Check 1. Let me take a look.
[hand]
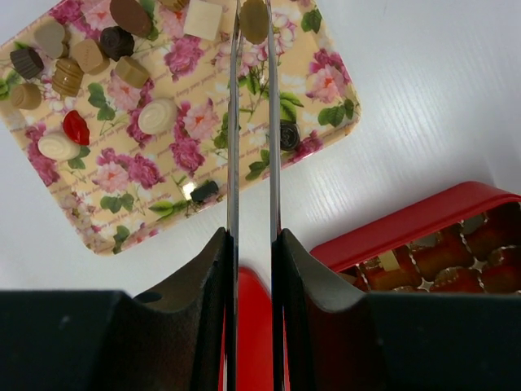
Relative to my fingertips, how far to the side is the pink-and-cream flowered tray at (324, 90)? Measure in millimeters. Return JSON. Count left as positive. {"left_mm": -60}
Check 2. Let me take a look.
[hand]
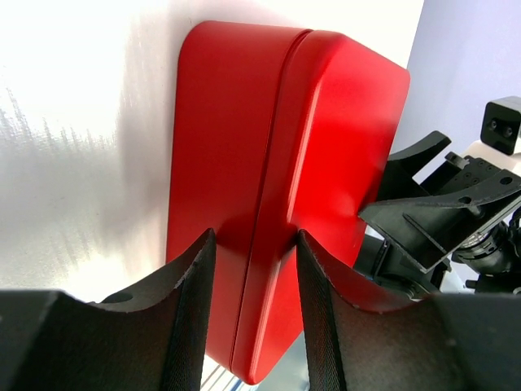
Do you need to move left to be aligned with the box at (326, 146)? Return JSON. {"value": false}
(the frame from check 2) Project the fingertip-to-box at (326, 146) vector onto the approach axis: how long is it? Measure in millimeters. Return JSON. {"value_mm": 26}
